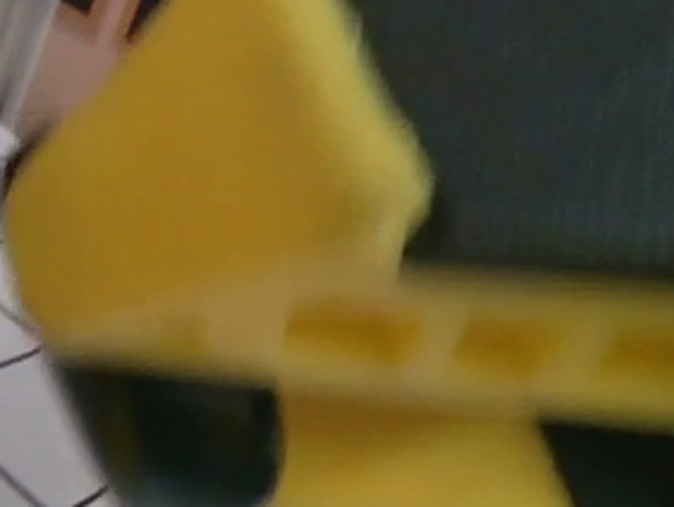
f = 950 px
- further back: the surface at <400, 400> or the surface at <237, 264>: The surface at <400, 400>
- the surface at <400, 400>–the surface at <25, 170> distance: 6.5cm
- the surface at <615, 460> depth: 13.0cm
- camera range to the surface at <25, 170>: 8.5cm
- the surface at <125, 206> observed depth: 7.5cm
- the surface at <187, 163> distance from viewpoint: 7.2cm
